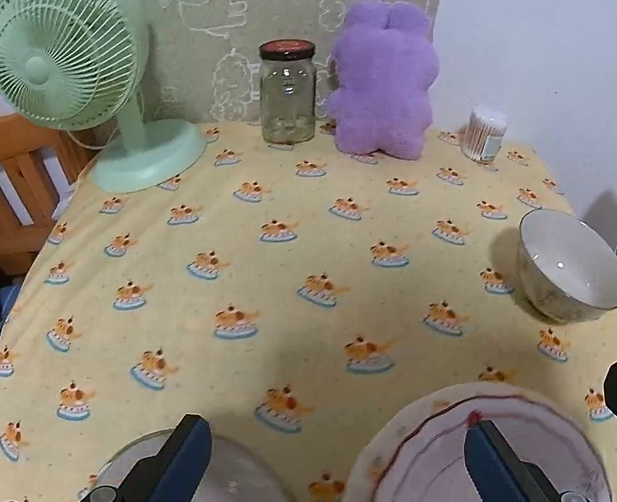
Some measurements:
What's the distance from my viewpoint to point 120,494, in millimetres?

66 millimetres

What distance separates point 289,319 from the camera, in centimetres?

31.8 centimetres

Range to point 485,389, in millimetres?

231 millimetres

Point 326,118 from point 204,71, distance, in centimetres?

20.5 centimetres

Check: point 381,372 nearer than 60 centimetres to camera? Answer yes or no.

yes

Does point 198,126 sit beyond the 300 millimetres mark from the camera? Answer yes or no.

yes

